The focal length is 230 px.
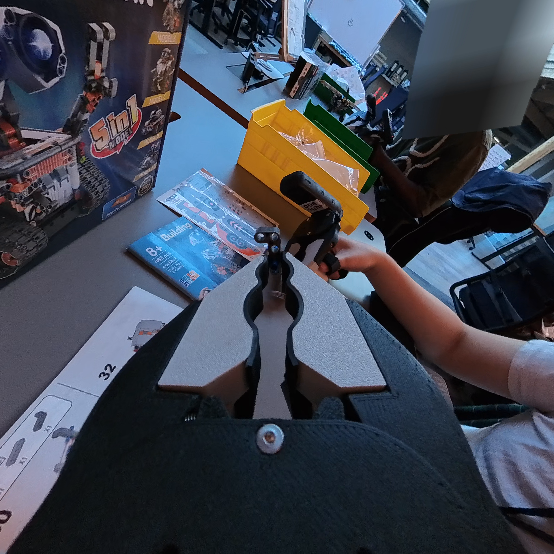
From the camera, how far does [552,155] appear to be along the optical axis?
16.290 ft

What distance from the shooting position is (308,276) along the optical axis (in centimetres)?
11.0

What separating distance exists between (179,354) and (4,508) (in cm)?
17.9

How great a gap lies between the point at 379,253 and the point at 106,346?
1.297 feet

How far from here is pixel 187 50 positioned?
2660mm

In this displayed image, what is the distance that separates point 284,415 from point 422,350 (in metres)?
0.318

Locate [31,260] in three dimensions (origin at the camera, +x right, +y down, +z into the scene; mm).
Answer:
(-209, -14, 198)

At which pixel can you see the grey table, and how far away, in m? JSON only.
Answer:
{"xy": [60, 299], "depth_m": 0.206}

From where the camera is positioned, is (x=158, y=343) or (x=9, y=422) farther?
(x=9, y=422)

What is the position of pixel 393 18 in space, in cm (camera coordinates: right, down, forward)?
(128.6, -285.7, 256.7)

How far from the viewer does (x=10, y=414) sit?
158mm

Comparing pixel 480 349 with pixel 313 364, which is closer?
pixel 313 364

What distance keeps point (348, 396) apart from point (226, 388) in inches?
1.36

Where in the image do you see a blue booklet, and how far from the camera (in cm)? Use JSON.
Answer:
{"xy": [185, 260], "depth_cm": 28.9}

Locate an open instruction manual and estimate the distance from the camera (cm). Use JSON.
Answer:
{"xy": [90, 359], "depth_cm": 19.4}

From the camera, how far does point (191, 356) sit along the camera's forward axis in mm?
73

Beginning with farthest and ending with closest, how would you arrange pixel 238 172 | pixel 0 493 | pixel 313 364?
pixel 238 172 → pixel 0 493 → pixel 313 364

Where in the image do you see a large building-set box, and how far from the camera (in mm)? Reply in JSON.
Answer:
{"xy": [75, 120], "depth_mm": 157}

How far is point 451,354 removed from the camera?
0.407 m

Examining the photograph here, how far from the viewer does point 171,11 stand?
179 millimetres

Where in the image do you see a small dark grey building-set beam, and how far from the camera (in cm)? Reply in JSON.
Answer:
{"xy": [269, 243], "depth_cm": 14.0}

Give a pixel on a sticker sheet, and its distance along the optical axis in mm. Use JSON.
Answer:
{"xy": [215, 209], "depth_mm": 372}

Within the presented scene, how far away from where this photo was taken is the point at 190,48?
273.6 centimetres
